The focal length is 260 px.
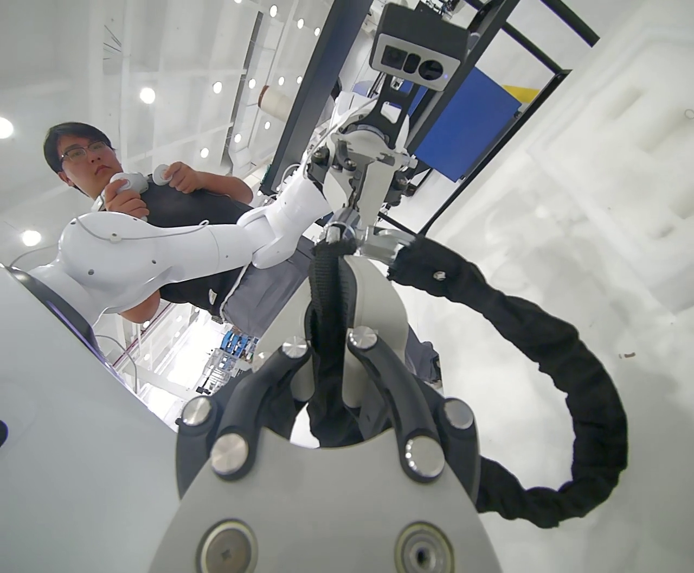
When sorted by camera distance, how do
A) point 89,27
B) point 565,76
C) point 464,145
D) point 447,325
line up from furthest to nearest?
point 89,27 → point 464,145 → point 565,76 → point 447,325

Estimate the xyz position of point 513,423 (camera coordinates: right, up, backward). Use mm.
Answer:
(181, -156, -260)

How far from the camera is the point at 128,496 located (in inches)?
8.56

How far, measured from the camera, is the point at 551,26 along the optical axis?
171.1 centimetres

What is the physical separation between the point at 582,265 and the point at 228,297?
80.2 centimetres

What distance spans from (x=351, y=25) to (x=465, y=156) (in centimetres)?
133.1

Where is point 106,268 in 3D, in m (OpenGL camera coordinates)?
(-0.291, 0.008, -0.310)

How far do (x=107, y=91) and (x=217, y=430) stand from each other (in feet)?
16.162

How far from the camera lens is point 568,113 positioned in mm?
335

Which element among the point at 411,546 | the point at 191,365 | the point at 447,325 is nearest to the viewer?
the point at 411,546

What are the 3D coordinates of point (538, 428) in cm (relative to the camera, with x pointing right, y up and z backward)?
(19.0, -14.8, -23.6)

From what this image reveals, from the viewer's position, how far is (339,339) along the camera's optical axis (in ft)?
0.351

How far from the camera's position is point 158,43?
329.6 centimetres

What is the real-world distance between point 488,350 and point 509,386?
59 mm

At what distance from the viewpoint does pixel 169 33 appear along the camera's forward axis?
333.3cm

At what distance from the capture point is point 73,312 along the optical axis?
0.268m

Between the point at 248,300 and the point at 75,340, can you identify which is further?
the point at 248,300

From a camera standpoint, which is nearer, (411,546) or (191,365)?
(411,546)

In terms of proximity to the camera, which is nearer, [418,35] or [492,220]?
[418,35]

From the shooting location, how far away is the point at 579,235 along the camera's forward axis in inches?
11.46

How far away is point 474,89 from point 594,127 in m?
1.664

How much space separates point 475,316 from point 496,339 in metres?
0.061

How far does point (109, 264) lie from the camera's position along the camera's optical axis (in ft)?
1.025
